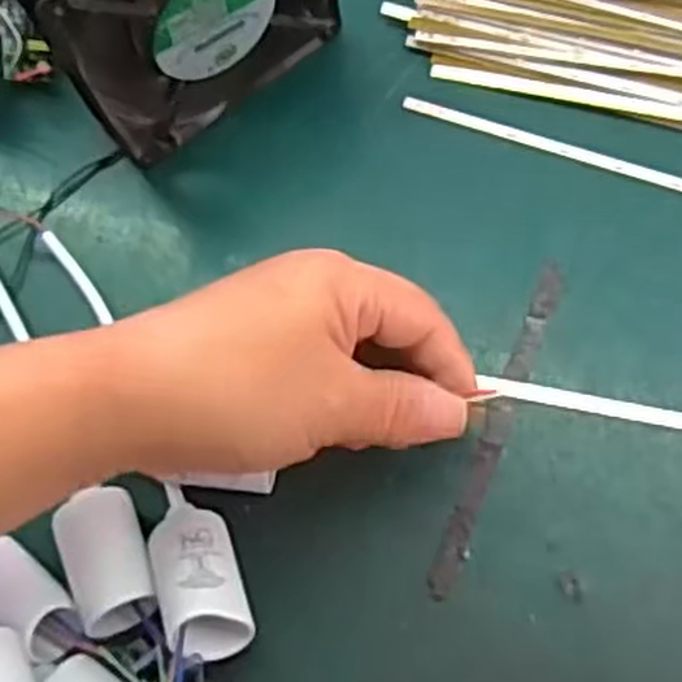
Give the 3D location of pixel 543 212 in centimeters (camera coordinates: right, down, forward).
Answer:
(8.8, -5.6, 39.0)

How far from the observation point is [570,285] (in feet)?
1.24

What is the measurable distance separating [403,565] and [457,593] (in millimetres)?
22

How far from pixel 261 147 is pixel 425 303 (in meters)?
0.15

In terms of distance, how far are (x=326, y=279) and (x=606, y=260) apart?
14.4 centimetres

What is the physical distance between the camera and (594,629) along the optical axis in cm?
33.7

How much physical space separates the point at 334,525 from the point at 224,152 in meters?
0.18

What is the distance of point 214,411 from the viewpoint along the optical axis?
27.8cm

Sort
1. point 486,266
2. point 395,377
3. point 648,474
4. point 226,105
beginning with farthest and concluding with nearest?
1. point 226,105
2. point 486,266
3. point 648,474
4. point 395,377

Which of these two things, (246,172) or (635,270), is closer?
(635,270)

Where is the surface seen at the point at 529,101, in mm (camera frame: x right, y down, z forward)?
(86, -109, 406)

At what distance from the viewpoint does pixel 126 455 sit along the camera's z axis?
0.917ft

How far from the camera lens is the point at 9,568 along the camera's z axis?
34.9 cm

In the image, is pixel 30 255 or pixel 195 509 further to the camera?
pixel 30 255

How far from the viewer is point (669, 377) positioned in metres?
0.37

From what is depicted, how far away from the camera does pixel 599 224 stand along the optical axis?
1.260 ft

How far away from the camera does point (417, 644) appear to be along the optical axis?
0.34 metres

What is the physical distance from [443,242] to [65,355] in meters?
0.18

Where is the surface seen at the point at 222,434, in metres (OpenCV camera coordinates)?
(-0.034, 0.025, 0.281)

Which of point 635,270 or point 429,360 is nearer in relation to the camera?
point 429,360

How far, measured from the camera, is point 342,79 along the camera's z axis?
1.409ft

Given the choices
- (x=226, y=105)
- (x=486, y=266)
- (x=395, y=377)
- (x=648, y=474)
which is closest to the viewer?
(x=395, y=377)

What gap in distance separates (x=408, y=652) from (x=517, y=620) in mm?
40
